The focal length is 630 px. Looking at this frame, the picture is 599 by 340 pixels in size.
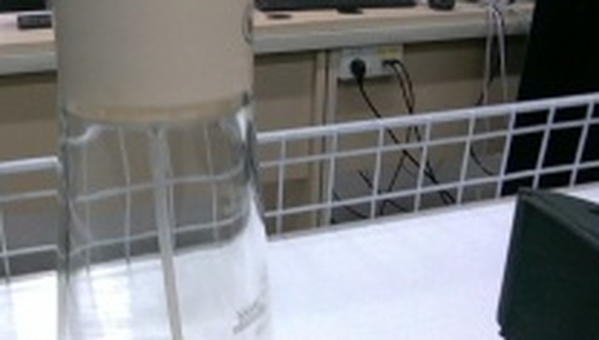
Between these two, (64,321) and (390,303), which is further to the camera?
(390,303)

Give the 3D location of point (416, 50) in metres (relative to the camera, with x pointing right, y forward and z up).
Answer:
(0.285, 1.653, 0.301)

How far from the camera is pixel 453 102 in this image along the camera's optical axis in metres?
1.758

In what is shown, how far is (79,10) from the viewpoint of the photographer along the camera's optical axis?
120 mm

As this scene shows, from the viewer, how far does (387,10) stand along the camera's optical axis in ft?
5.490

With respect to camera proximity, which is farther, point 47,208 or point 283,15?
point 283,15

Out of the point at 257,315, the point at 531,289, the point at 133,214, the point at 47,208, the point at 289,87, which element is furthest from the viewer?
the point at 289,87

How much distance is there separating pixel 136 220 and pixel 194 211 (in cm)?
1.3

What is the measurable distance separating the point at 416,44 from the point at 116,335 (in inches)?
62.33

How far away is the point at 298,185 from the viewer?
5.408 ft

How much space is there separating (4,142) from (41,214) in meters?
0.189

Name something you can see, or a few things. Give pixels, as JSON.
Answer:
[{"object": "clear glass bottle", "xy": [162, 303]}]

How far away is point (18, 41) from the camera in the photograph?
1286 mm

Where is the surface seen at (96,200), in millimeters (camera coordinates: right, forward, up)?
(-45, 133, -7)

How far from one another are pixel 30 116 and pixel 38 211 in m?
0.226

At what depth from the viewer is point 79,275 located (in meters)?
0.140

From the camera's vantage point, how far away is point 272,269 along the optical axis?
0.272m

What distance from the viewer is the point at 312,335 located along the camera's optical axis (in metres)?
0.228
